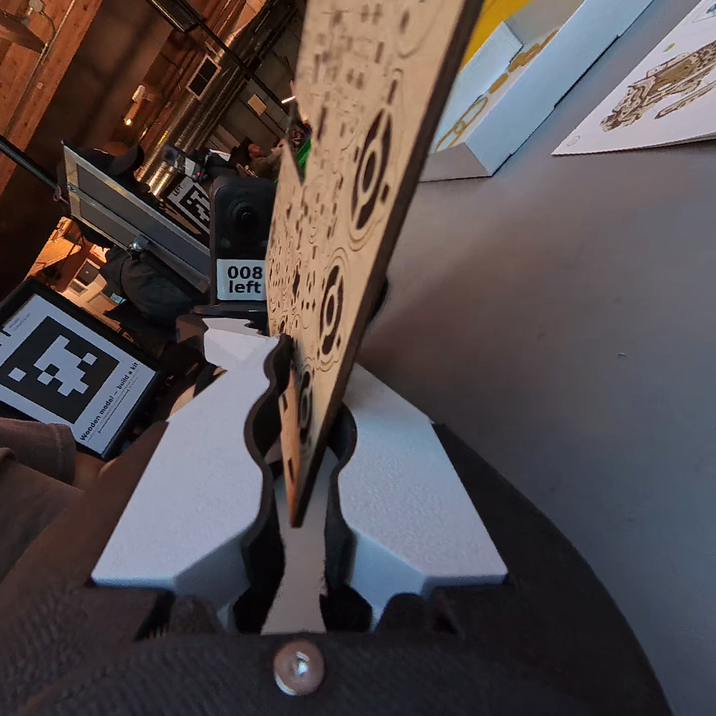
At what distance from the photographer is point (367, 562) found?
68 millimetres

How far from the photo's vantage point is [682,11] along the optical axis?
0.267 m

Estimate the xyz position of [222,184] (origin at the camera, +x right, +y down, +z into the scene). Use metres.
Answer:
(-0.084, -0.106, 0.251)

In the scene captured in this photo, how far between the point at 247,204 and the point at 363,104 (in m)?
0.191

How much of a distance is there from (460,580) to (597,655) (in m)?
0.018

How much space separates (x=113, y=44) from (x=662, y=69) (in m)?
5.682

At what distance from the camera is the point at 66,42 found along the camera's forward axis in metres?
3.894

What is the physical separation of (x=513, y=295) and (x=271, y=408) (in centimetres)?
15.1

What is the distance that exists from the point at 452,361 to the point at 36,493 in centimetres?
31.6

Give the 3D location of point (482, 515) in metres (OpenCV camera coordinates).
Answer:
(0.021, 0.028, 0.076)

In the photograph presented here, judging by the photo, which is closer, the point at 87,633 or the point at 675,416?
the point at 87,633

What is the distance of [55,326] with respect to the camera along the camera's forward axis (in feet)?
2.369

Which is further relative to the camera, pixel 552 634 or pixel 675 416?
pixel 675 416

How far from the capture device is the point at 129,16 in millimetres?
4099

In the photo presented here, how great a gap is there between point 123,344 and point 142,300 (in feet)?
0.913

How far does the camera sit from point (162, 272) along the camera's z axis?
2.546ft

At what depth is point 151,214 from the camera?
688mm

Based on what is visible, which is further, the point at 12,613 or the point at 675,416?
the point at 675,416

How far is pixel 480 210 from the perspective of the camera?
301 mm

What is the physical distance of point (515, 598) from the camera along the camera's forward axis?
0.207 ft

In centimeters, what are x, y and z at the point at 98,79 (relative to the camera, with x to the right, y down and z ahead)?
(-278.5, -296.4, 426.5)
